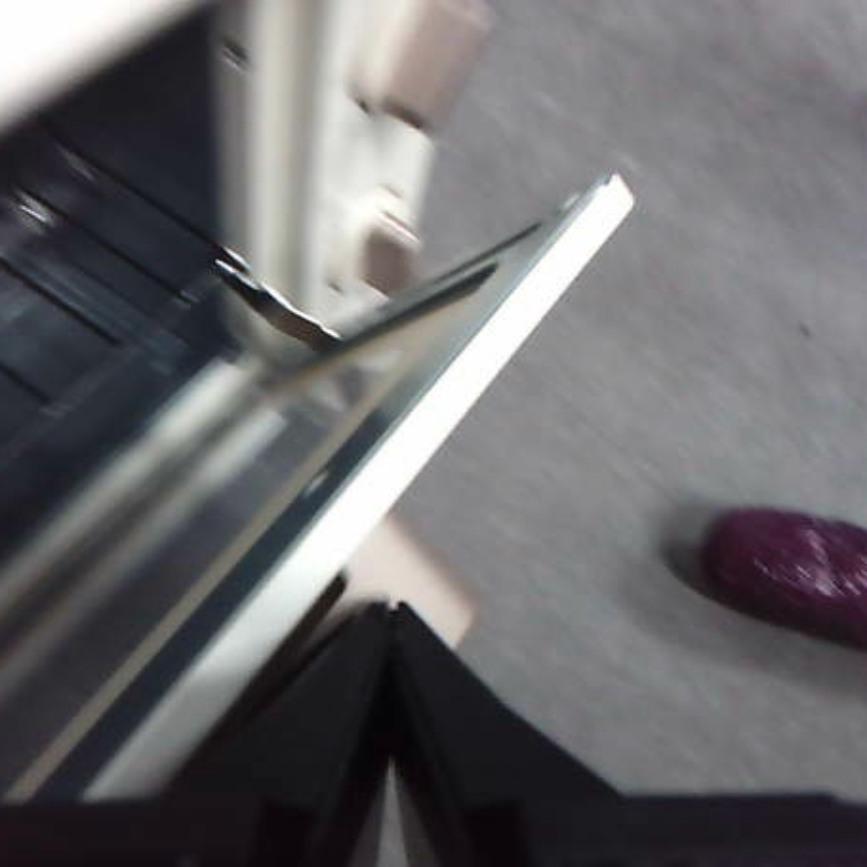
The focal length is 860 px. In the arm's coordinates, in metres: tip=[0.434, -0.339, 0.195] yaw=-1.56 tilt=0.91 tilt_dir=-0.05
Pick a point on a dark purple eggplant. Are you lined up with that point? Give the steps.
Dark purple eggplant: pixel (820, 576)
Where the gripper would land if lowered vertically: (353, 845)
Offset right in the picture: about 0.154 m
Offset up in the picture: about 0.080 m
Picture right, in the arm's axes = (cos(yaw), sin(yaw)) = (cos(-1.56), sin(-1.56)) = (0.011, -1.000)
Picture up, in the arm's axes = (-sin(yaw), cos(yaw)) = (1.000, 0.011)
Move = offset right * picture right + offset up * picture up = 0.154 * (0.011, -1.000) + 0.080 * (1.000, 0.011) = (0.082, -0.153) m
New position = tip + move = (0.434, -0.339) + (0.082, -0.153) = (0.516, -0.492) m
Length of the move = sqrt(0.082^2 + (-0.153)^2) = 0.174 m
Lined up (within 0.02 m)? 0.174 >= 0.02, so no
